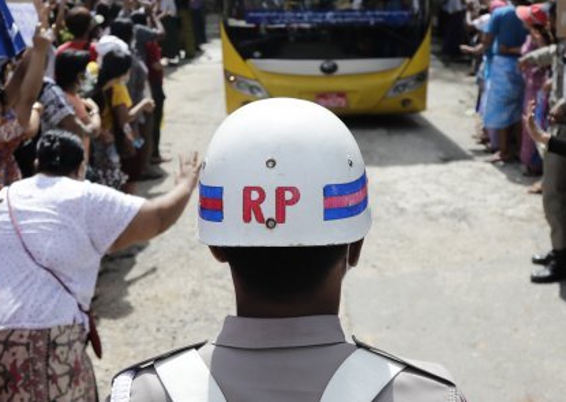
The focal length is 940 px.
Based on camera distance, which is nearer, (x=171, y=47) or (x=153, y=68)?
(x=153, y=68)

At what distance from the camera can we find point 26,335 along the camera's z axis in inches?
134

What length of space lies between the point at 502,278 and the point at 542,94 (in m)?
2.11

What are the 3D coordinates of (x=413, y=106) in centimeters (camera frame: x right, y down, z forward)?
(143, -103, 1016)

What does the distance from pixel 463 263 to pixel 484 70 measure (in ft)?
11.9

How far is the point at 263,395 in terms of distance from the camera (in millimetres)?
1512

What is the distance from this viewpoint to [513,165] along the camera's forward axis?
872cm

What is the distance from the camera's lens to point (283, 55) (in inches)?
381

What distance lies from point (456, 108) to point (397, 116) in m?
1.12

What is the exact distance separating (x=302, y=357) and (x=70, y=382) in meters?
2.19

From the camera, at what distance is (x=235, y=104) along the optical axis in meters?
10.1

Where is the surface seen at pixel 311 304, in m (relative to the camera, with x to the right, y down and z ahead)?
(0.05, 0.18, 1.63)

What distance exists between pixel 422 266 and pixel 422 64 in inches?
166

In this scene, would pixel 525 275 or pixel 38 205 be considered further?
pixel 525 275

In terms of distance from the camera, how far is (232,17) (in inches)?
383

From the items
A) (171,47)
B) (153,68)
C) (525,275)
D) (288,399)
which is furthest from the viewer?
(171,47)

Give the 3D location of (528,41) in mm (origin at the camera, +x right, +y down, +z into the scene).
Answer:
(2133, -1386, 8054)

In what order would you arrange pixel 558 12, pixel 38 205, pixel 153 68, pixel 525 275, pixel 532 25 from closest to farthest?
1. pixel 38 205
2. pixel 558 12
3. pixel 525 275
4. pixel 532 25
5. pixel 153 68

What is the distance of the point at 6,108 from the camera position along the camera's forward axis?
14.6 feet

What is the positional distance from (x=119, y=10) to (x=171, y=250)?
390cm

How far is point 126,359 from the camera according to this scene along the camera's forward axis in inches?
196

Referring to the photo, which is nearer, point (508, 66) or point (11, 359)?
point (11, 359)

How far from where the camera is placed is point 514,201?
7626 millimetres
